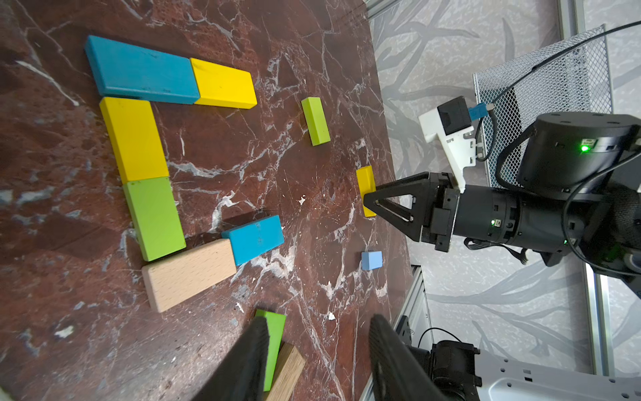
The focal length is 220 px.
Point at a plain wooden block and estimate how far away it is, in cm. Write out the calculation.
Position in the image: (183, 274)
Endpoints: (183, 252), (197, 293)
Span in the image = √((197 - 183)² + (293 - 252)²) = 43 px
Physical span ≈ 3.0 cm
Distance from the camera = focal length · physical span / span in the image = 220 · 3.0 / 43 = 15.3 cm
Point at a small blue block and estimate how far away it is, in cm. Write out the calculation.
Position in the image: (257, 237)
Endpoints: (248, 223), (263, 253)
Span in the image = √((263 - 248)² + (253 - 223)²) = 34 px
Physical span ≈ 3.1 cm
Distance from the camera = focal length · physical span / span in the image = 220 · 3.1 / 34 = 20.1 cm
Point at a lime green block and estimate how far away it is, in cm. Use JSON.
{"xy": [274, 319], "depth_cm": 22.0}
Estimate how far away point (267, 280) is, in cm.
23.7
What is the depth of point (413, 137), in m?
0.66
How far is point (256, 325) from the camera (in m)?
0.09
